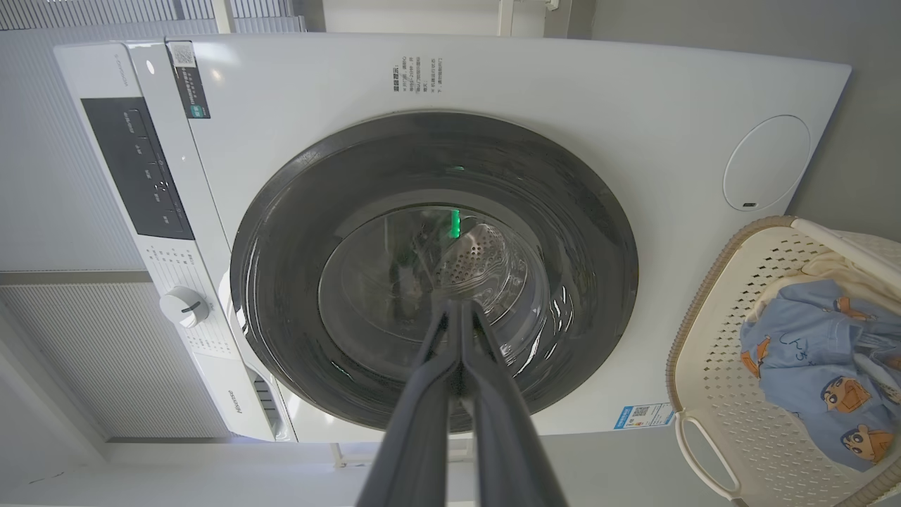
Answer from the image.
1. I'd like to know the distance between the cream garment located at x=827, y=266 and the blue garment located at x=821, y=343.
9.4 centimetres
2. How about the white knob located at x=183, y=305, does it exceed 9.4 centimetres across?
no
